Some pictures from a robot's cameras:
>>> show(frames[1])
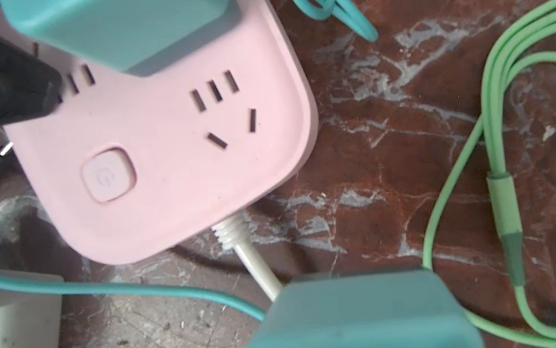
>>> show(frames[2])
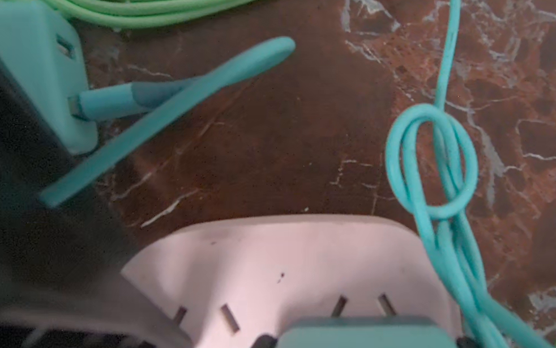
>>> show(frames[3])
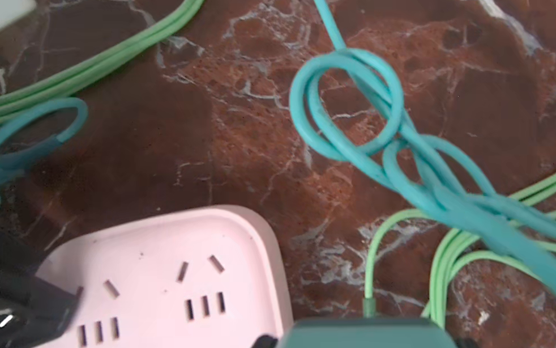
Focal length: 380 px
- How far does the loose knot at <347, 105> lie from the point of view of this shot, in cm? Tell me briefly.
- The loose knot at <347, 105> sits about 19.2 centimetres away.
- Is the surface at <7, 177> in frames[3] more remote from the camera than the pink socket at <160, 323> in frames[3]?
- yes
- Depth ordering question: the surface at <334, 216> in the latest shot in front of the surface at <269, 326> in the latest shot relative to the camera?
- no
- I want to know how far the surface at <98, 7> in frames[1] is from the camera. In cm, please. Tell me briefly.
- It's about 9.4 centimetres away.
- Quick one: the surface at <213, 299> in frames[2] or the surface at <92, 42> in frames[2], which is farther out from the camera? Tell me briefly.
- The surface at <92, 42> in frames[2] is the more distant one.
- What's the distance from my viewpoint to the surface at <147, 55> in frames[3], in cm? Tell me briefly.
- Its depth is about 20.9 centimetres.
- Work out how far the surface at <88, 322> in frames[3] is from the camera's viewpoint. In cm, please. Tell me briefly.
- 17.7 centimetres.
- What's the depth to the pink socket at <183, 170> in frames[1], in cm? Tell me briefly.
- Roughly 14.0 centimetres.
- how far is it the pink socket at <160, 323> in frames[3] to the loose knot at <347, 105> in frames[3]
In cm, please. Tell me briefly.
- Close to 12.0 centimetres.
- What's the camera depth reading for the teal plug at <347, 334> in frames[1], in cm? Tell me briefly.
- Around 6.3 centimetres.
